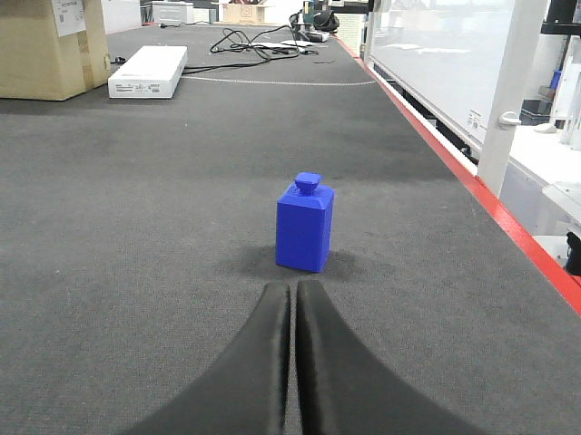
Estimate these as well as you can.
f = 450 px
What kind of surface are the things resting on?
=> A dark grey, finely speckled tabletop
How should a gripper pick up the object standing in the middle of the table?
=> Close the jaws gently on its opposite upright sides and lift it straight up.
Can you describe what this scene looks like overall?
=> A blue, box-shaped object with a small knob on top stands alone near the middle of a dark surface, with dark gripper fingers reaching in from the bottom. Further back are a white box-like item, a cardboard-coloured box and some tangled black cables. A red strip runs along the right side, next to a clear panel.
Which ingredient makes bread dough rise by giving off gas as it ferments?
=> Yeast
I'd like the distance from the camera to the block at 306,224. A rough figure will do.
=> 41cm.
